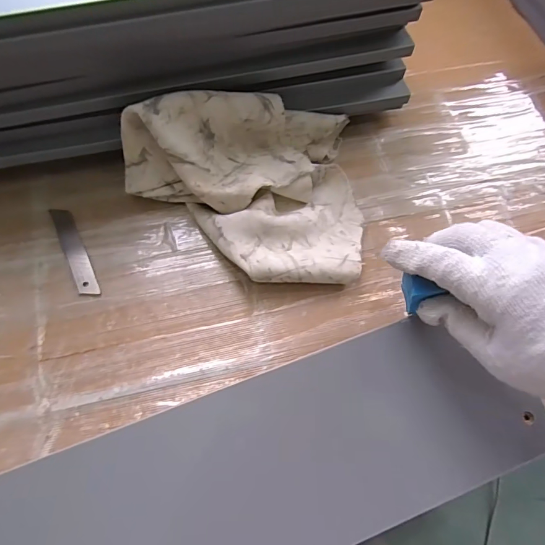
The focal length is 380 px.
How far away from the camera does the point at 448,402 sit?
288 millimetres

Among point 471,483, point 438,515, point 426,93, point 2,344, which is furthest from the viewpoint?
point 438,515

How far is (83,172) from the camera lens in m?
0.37

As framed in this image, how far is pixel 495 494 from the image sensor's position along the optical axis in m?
1.00

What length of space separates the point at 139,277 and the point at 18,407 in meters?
0.13

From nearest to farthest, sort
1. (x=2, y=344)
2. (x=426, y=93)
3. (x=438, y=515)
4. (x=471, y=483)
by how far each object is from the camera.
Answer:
(x=471, y=483)
(x=2, y=344)
(x=426, y=93)
(x=438, y=515)

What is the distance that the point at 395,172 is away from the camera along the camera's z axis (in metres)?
0.39

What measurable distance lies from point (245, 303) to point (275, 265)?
0.147ft

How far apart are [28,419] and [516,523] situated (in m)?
1.13

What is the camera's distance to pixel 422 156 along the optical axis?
0.40 m

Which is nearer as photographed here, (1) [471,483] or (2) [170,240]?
(1) [471,483]

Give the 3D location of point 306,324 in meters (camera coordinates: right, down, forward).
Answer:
(0.030, 0.045, 0.331)

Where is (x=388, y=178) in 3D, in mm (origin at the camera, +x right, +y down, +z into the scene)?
(118, -96, 388)

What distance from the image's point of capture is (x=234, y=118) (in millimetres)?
339

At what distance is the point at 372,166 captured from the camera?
0.39 metres

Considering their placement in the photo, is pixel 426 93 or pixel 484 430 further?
pixel 426 93

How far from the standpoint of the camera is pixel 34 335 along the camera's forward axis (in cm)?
31.3

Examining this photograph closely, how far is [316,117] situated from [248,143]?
0.07m

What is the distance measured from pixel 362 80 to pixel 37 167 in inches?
13.26

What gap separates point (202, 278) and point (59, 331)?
0.12 metres

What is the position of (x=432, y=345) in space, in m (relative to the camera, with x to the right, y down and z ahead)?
(0.124, 0.057, 0.296)

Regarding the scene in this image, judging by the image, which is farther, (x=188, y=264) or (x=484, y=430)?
(x=188, y=264)

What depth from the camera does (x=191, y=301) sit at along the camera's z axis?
13.02 inches
